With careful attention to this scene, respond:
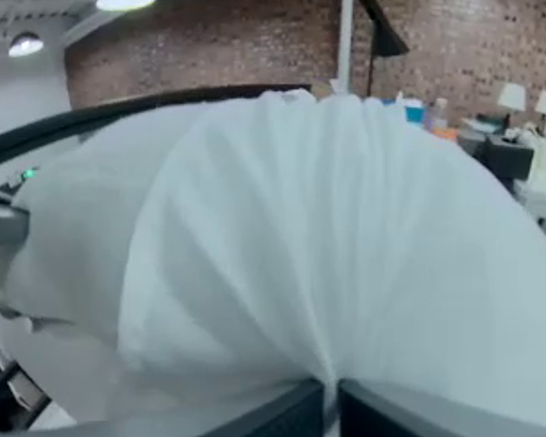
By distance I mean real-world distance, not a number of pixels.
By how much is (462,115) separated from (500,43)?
80.8 centimetres

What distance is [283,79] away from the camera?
9.862 feet

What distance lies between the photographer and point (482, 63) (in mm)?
1928

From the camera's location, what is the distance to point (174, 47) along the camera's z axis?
351.3cm

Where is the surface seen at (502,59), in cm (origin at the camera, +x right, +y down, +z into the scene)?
(204.5, -159.7, 181.4)

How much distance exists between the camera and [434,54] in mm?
2136

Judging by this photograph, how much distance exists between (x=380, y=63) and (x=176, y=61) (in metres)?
2.744

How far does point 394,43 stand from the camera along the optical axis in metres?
0.753

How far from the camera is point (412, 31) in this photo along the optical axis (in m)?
2.149

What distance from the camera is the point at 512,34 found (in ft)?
5.467

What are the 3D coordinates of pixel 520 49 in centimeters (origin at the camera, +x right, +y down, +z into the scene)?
(217.7, -170.3, 168.0)

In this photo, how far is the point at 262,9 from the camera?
2.779 m

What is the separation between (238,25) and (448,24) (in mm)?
2298

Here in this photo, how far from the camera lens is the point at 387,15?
7.218 ft

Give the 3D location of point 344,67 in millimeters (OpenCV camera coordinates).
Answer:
(658, -1533, 2496)
